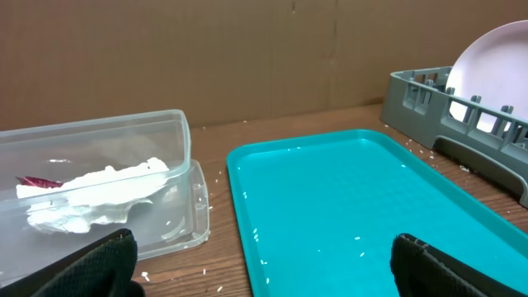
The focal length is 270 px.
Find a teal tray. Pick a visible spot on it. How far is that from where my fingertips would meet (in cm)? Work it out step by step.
Where the fingertips would meet: at (262, 243), depth ~ 9.5 cm
Teal tray: at (334, 190), depth ~ 39.0 cm
Forward = object depth - fingertip depth = 39.0 - 9.5 = 29.5 cm
Right of the fingertips ~ 10.2 cm
Down from the fingertips ~ 2.7 cm
Straight-line distance = sqrt(forward**2 + right**2 + down**2) = sqrt(29.5**2 + 10.2**2 + 2.7**2) = 31.3 cm
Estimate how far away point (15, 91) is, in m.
0.49
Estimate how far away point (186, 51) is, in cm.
52.9
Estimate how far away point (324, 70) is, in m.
0.62
